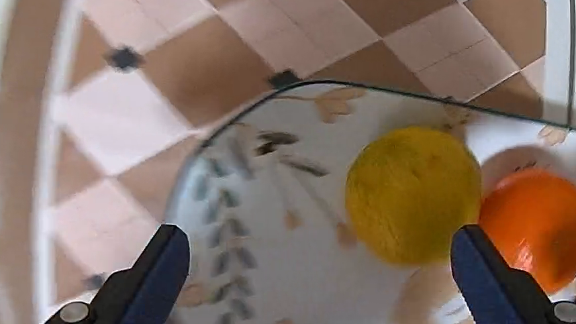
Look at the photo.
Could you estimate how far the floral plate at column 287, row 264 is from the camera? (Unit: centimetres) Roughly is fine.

18 cm

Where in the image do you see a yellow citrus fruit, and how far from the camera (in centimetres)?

column 412, row 194, 14 cm

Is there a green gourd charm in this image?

No

